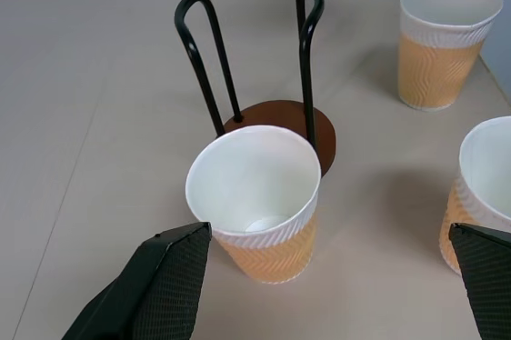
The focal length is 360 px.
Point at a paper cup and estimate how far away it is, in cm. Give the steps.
Pixel: (253, 182)
Edge pixels: (217, 139), (312, 249)
Span in the image = √((312 - 217)² + (249 - 139)²) = 145 px
True span ≈ 8.9 cm
Distance from the camera = focal length × true span / span in the image = 360 × 8.9 / 145 = 22.1 cm
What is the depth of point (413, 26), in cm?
26.6
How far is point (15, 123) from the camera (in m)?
0.373
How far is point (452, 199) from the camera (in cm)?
21.3
